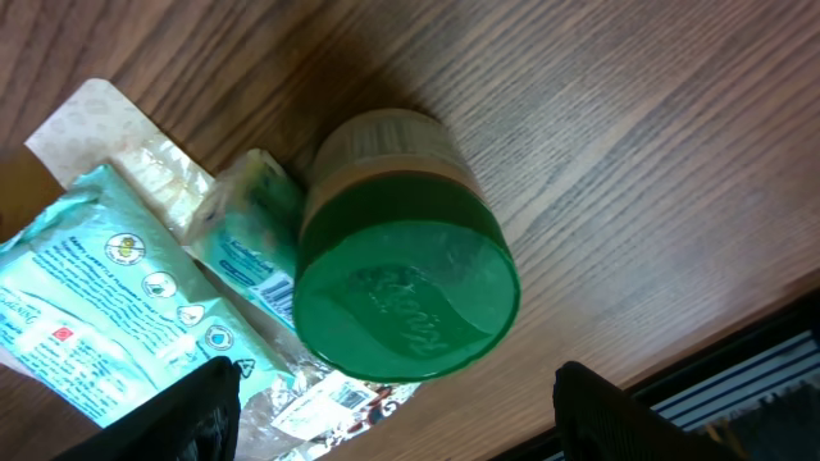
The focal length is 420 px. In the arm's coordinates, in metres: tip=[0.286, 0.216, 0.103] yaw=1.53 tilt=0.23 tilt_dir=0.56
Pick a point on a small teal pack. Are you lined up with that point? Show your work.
Small teal pack: pixel (240, 237)
Spot straight below the gripper: (394, 299)
Error right in the picture: about -0.047 m
Error up in the picture: about 0.002 m
Picture right, in the arm's axes = (cos(yaw), sin(yaw)) = (cos(1.53), sin(1.53)) = (0.041, 0.999)
Picture up, in the arm's axes = (-sin(yaw), cos(yaw)) = (-0.999, 0.041)
Move = error right * picture right + error up * picture up = -0.047 * (0.041, 0.999) + 0.002 * (-0.999, 0.041) = (-0.004, -0.047) m
Target = tip + move = (0.286, 0.216) + (-0.004, -0.047) = (0.282, 0.169) m
Distance to move = sqrt((-0.004)^2 + (-0.047)^2) = 0.047 m
Lined up (within 0.02 m)? 0.047 >= 0.02, so no
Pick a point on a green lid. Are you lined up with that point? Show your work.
Green lid: pixel (408, 290)
Spot straight below the gripper: (394, 299)
Error right in the picture: about 0.004 m
Error up in the picture: about 0.003 m
Picture right, in the arm's axes = (cos(yaw), sin(yaw)) = (cos(1.53), sin(1.53)) = (0.041, 0.999)
Picture up, in the arm's axes = (-sin(yaw), cos(yaw)) = (-0.999, 0.041)
Move = error right * picture right + error up * picture up = 0.004 * (0.041, 0.999) + 0.003 * (-0.999, 0.041) = (-0.003, 0.004) m
Target = tip + move = (0.286, 0.216) + (-0.003, 0.004) = (0.283, 0.220) m
Distance to move = sqrt((-0.003)^2 + 0.004^2) = 0.005 m
Lined up (within 0.02 m)? 0.005 < 0.02, so yes
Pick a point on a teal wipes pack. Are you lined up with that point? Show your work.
Teal wipes pack: pixel (118, 319)
Spot straight below the gripper: (394, 299)
Error right in the picture: about -0.110 m
Error up in the picture: about -0.047 m
Picture right, in the arm's axes = (cos(yaw), sin(yaw)) = (cos(1.53), sin(1.53)) = (0.041, 0.999)
Picture up, in the arm's axes = (-sin(yaw), cos(yaw)) = (-0.999, 0.041)
Move = error right * picture right + error up * picture up = -0.110 * (0.041, 0.999) + (-0.047) * (-0.999, 0.041) = (0.042, -0.112) m
Target = tip + move = (0.286, 0.216) + (0.042, -0.112) = (0.328, 0.104) m
Distance to move = sqrt(0.042^2 + (-0.112)^2) = 0.120 m
Lined up (within 0.02 m)? 0.120 >= 0.02, so no
